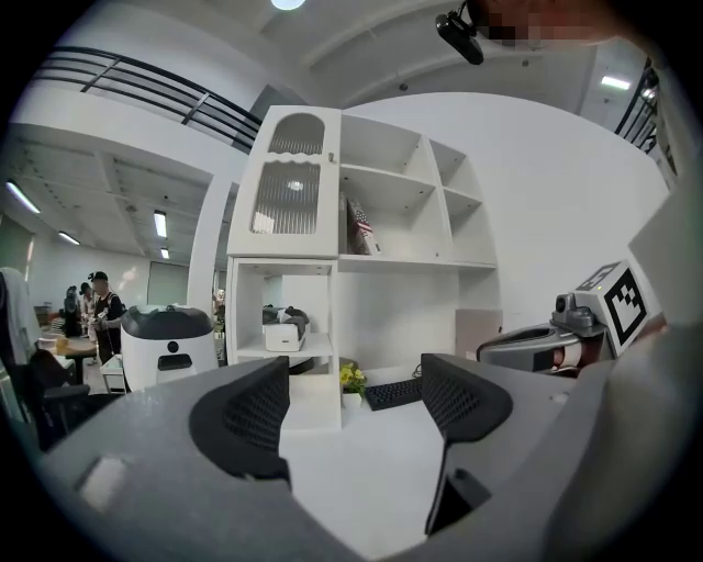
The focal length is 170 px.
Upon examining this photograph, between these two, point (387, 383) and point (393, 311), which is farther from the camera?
point (393, 311)

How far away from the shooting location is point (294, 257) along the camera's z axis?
0.420 meters

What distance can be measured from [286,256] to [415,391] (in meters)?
0.648

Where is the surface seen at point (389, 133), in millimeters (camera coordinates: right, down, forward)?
(165, -667, 604)

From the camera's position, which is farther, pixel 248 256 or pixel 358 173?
pixel 358 173

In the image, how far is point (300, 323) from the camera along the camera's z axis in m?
0.447

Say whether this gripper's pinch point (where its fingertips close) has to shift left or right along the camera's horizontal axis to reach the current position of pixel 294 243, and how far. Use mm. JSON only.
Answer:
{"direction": "left", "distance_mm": 159}

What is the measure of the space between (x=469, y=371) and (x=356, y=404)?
1.921 ft

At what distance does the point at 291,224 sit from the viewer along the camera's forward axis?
42.0 cm

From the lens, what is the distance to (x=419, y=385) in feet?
1.872

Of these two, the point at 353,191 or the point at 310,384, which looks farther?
the point at 353,191

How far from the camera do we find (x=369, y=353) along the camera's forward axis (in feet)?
3.688

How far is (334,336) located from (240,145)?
2746mm

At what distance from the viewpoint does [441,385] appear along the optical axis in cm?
6.8

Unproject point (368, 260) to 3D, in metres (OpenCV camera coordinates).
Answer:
(0.043, -0.052, 0.466)

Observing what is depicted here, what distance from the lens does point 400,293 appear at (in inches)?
40.84

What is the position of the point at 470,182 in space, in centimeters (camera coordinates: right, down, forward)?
(60.1, -49.4, 67.4)

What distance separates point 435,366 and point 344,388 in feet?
1.781

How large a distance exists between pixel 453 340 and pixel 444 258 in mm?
517

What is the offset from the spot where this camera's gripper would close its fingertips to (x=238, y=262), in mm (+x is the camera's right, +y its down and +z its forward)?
(-310, -96, 277)

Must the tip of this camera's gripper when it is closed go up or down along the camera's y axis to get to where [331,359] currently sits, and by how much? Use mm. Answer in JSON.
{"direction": "down", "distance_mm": 180}

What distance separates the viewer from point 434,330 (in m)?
0.874

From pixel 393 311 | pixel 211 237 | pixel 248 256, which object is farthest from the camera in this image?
pixel 211 237

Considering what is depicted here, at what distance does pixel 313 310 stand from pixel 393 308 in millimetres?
784

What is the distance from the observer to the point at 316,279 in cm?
152.2

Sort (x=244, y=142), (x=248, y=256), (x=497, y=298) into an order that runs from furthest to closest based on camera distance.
(x=244, y=142) > (x=497, y=298) > (x=248, y=256)

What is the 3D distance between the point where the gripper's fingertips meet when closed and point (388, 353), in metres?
1.056
